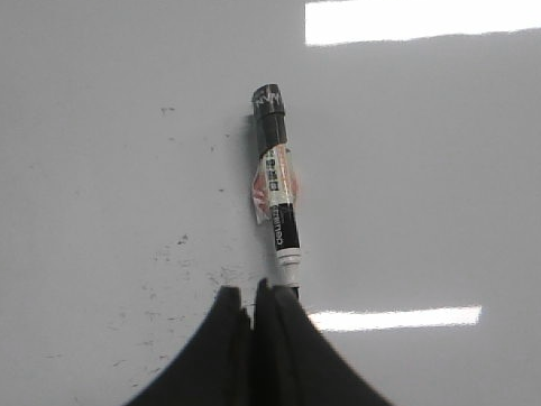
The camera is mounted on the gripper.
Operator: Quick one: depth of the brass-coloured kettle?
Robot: not in this picture
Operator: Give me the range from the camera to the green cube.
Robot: not in view
Operator: Where in the image can you see a black marker?
Robot: (276, 186)
